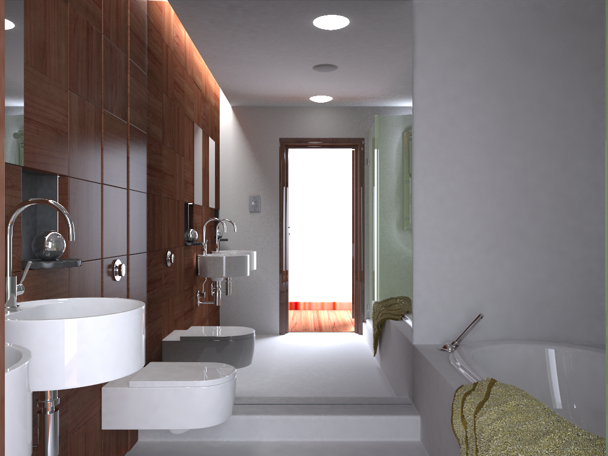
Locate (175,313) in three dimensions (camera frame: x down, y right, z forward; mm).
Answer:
(460, -695, 2845)

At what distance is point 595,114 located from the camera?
2.87 m

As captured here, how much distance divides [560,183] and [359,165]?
3.61ft

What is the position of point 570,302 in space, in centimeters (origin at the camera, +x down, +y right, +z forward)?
(41, 145, 287)

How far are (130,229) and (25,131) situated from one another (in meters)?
1.00

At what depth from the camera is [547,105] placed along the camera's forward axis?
2867 millimetres

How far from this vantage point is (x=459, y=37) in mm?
2867

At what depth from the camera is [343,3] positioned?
9.34 ft

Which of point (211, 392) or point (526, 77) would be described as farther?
point (526, 77)

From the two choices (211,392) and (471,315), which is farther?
(471,315)

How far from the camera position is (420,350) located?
273cm

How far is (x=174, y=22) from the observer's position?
285 centimetres

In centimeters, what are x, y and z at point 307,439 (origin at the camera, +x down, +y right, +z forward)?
(108, 2, 269)

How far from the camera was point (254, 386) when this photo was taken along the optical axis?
9.34 feet

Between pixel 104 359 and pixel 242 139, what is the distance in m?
1.75

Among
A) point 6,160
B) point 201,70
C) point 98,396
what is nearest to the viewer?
point 6,160

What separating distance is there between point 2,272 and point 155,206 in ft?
8.48

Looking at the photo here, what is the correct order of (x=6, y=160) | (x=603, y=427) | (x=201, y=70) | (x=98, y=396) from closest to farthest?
(x=6, y=160), (x=98, y=396), (x=603, y=427), (x=201, y=70)

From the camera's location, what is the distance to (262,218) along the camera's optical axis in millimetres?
2845

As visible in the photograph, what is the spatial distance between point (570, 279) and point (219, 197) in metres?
1.96

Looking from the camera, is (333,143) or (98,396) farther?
(333,143)

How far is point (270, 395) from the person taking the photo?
112 inches

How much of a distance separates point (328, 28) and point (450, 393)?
6.39 feet
